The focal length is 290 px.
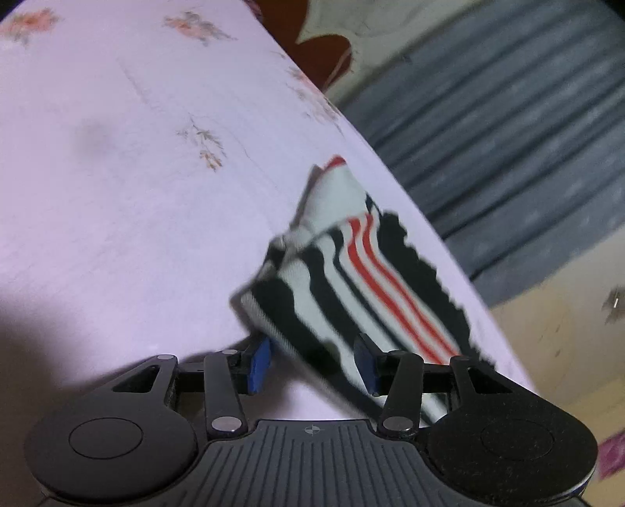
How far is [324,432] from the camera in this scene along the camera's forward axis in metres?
0.059

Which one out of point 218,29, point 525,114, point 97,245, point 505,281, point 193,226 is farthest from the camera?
point 505,281

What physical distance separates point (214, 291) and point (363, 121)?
151.7 cm

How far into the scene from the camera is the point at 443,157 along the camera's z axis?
1.357 meters

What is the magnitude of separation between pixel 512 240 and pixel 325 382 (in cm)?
167.6

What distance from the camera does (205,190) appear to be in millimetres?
156

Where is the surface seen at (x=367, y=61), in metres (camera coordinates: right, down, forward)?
(0.290, -1.120, 1.268)

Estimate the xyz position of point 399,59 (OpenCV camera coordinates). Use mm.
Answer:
(450, -1101, 1193)

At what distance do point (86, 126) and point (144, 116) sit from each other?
0.142ft

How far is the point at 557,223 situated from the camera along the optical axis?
48.41 inches

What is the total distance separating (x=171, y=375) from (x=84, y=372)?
34 millimetres

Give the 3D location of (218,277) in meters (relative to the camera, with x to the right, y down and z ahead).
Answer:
(-0.045, 0.003, 0.135)

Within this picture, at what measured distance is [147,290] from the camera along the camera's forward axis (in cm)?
10.5

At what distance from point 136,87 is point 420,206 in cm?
156.7

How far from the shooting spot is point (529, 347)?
5.640 ft

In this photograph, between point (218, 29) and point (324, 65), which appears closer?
point (218, 29)

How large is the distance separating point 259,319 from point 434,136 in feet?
5.024

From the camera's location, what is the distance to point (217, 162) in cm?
17.5

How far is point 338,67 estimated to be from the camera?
4.262ft

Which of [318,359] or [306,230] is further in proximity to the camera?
[306,230]

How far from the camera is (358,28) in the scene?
1.184 m

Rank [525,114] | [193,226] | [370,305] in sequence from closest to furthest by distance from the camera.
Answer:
[193,226], [370,305], [525,114]
